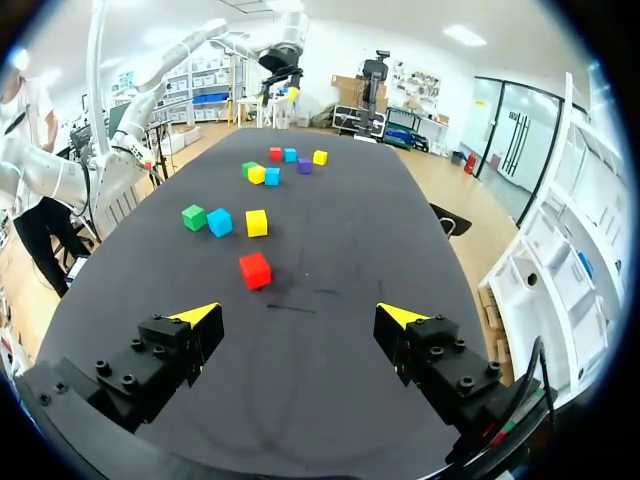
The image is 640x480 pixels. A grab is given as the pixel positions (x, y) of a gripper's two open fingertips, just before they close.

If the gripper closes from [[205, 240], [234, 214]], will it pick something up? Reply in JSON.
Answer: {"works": true}

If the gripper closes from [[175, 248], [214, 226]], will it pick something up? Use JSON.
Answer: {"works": false, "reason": "finger_hits_object"}

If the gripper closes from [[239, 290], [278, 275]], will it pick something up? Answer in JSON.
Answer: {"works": true}

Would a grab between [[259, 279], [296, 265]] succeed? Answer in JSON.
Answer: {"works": false, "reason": "finger_hits_object"}

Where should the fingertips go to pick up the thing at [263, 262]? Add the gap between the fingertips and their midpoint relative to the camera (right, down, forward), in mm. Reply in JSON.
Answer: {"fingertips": [[236, 281], [273, 269]], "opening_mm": 53, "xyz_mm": [-65, 55, 265]}

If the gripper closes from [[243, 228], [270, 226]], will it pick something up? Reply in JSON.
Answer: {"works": true}

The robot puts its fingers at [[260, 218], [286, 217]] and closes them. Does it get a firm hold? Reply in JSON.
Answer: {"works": false, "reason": "slips"}

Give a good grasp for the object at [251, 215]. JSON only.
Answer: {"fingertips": [[241, 230], [272, 226]]}

